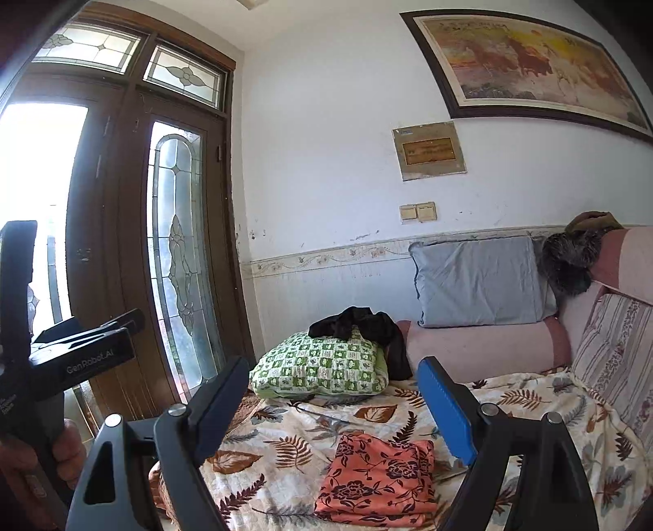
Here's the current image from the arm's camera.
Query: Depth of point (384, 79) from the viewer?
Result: 102.7 cm.
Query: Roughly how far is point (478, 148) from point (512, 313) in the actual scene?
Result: 79.0 cm.
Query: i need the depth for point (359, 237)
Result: 122.8 cm.
